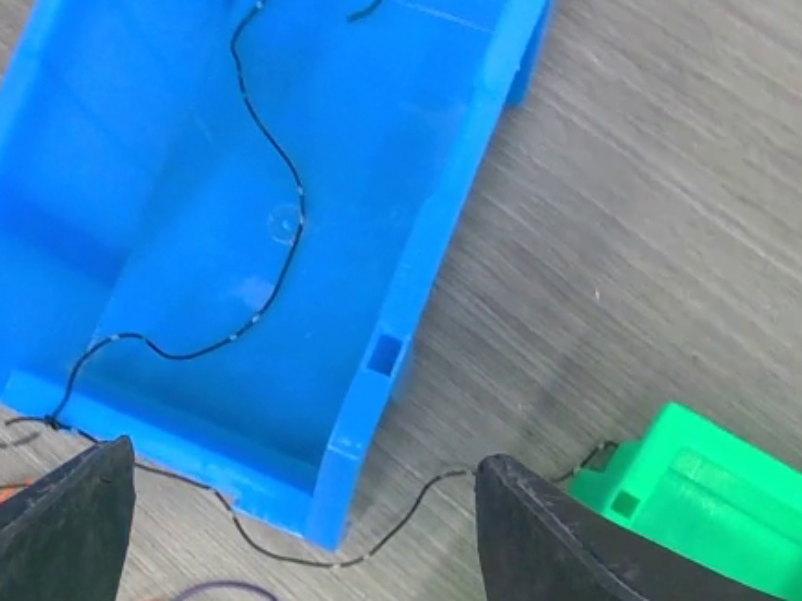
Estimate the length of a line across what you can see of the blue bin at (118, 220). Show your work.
True span ~ 14.9 cm
Edge pixels: (12, 60), (448, 239)
Apparent span = sqrt((448 - 12)**2 + (239 - 60)**2) = 471 px
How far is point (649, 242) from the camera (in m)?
0.328
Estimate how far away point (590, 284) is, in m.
0.330
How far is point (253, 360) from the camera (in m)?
0.344
